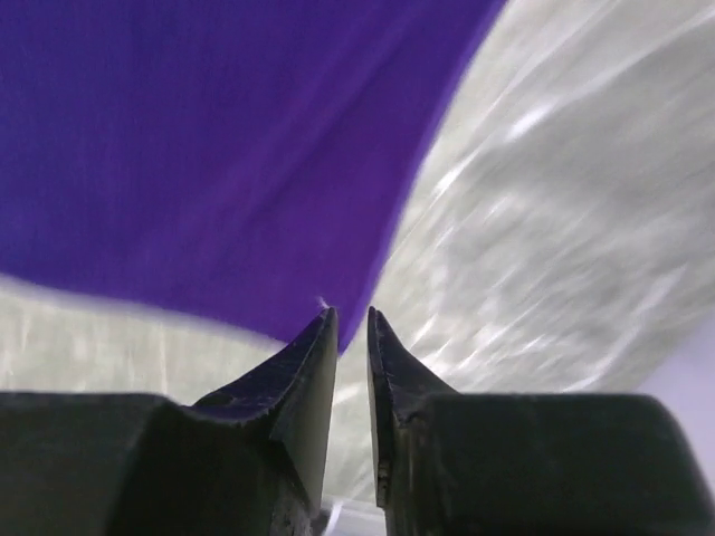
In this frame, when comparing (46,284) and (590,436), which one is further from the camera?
(46,284)

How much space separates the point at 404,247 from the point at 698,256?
160 mm

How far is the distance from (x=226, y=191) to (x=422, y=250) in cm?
10.9

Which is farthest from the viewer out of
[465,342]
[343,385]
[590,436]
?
[343,385]

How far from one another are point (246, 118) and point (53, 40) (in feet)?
0.283

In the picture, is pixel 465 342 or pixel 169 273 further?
pixel 465 342

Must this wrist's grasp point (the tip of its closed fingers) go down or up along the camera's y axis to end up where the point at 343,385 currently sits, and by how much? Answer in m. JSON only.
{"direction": "down", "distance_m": 0.066}

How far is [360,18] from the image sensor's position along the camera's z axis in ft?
0.587

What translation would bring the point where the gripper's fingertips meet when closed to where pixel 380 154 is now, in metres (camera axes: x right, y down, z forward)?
(0.012, -0.072, 0.062)

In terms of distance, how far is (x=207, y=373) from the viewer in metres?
0.307

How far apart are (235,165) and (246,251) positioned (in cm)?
5.1

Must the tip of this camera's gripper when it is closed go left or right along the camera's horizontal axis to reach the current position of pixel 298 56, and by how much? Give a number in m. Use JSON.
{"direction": "left", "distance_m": 0.024}

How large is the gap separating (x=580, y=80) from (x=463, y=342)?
16.1 cm

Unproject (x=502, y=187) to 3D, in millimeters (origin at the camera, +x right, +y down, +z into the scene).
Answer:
(68, -39, 219)

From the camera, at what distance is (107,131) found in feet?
0.690

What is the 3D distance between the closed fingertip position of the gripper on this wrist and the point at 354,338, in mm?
137

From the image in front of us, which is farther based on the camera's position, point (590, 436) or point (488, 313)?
point (488, 313)

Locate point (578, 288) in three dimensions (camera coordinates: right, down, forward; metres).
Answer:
(0.122, 0.013, 0.252)

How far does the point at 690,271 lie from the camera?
242 mm

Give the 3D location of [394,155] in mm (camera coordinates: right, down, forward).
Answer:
(14, -53, 211)

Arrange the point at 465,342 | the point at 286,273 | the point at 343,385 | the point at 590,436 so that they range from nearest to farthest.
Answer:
the point at 590,436 < the point at 286,273 < the point at 465,342 < the point at 343,385

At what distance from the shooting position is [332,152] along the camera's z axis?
0.212 m

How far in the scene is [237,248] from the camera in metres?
0.245

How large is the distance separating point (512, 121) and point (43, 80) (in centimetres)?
21.5

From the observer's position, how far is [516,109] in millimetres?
197

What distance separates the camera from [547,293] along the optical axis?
25.5 cm

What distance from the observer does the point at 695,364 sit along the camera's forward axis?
0.922ft
